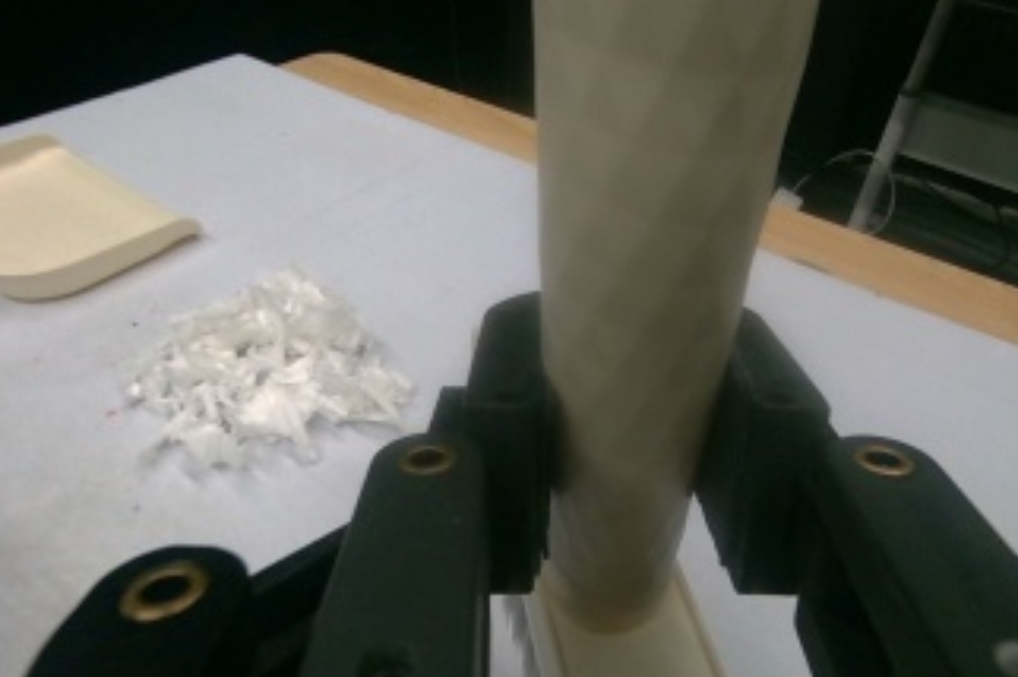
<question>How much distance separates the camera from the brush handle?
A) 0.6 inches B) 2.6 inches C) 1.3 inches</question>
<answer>B)</answer>
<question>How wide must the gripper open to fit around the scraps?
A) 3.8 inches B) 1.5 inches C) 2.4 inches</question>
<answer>A)</answer>
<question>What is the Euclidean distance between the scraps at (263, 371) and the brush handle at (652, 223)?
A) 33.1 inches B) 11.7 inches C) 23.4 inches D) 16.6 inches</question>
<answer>B)</answer>
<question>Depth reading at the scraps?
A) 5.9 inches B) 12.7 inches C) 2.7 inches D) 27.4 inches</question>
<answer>B)</answer>
